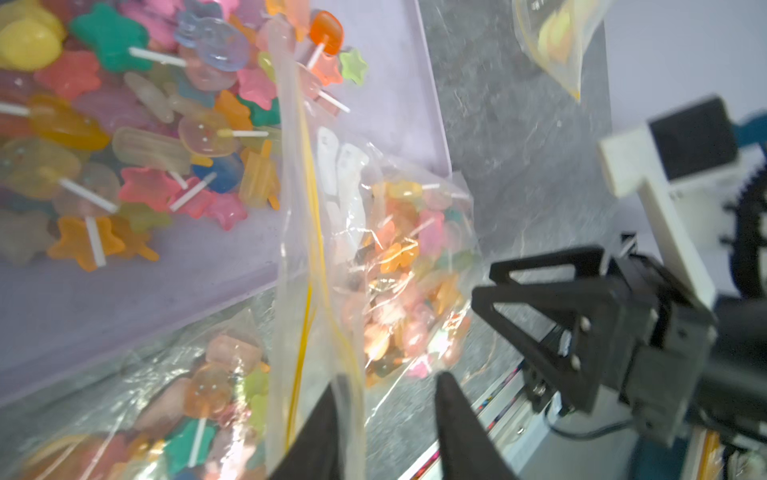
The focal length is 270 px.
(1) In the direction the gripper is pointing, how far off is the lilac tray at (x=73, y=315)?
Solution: About 2.8 centimeters
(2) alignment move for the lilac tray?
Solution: Left: 13.7 centimeters / up: 0.6 centimeters
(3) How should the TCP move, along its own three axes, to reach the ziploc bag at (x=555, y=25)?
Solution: Right: 16.8 centimeters / up: 14.2 centimeters / forward: 26.3 centimeters
